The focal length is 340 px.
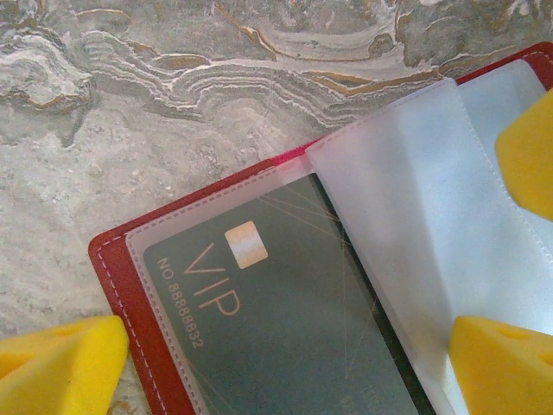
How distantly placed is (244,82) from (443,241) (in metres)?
0.08

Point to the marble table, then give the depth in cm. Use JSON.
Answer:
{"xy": [173, 104], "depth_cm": 10.4}

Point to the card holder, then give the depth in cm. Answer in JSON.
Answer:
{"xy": [117, 277], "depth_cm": 9.6}

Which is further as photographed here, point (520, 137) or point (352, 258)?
point (352, 258)

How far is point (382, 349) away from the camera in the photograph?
0.09m

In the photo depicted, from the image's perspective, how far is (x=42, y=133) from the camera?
0.10 meters

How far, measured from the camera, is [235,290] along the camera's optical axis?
95 mm

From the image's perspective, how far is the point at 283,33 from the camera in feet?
0.36

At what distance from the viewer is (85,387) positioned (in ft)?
0.25

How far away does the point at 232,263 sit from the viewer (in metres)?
0.10

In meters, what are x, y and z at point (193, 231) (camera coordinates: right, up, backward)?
(-0.025, -0.007, -0.097)

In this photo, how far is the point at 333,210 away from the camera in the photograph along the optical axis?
9.8 cm

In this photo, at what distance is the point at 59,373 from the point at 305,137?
0.09 m

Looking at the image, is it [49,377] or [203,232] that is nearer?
[49,377]

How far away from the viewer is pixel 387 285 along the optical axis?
0.10 m

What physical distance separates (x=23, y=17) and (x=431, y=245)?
0.466 feet

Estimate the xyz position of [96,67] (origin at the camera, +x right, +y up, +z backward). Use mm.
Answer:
(-57, 44, -104)

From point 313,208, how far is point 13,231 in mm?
86
